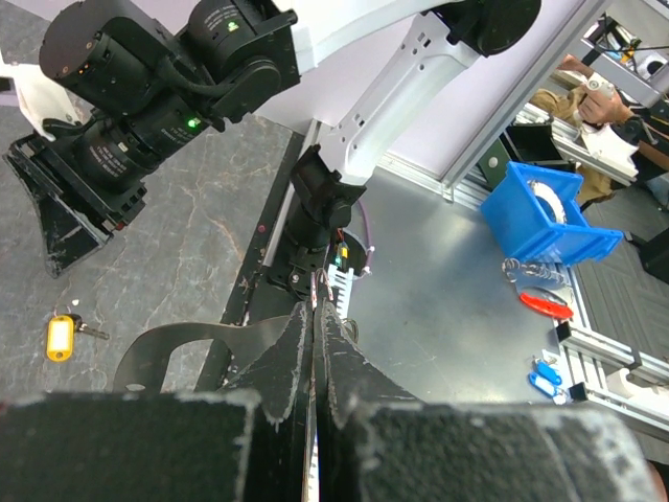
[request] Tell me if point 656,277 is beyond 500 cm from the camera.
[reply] No.
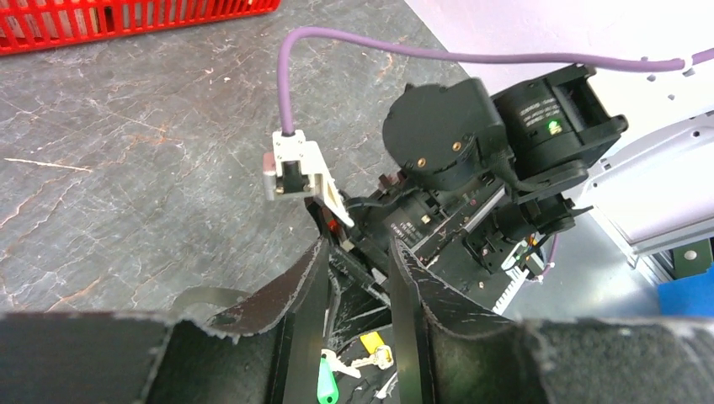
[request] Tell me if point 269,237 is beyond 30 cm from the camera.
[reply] Yes.
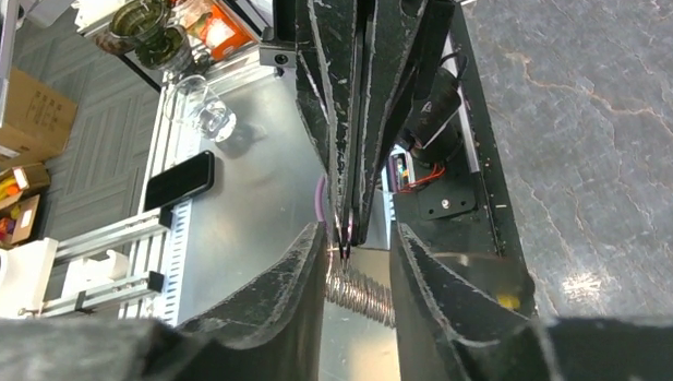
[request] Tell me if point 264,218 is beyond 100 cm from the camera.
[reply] No.
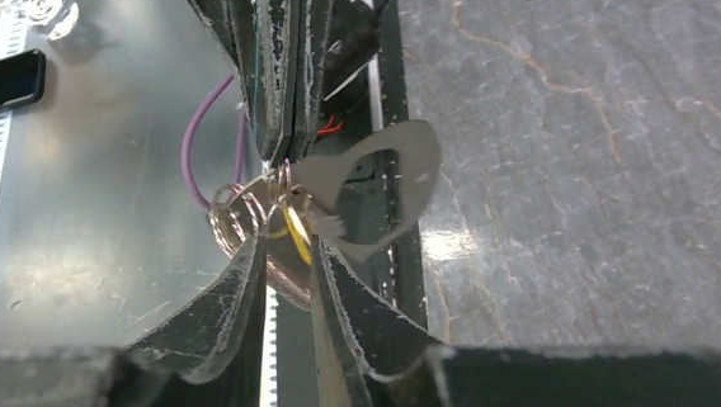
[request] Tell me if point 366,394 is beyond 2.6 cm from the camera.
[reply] Yes.
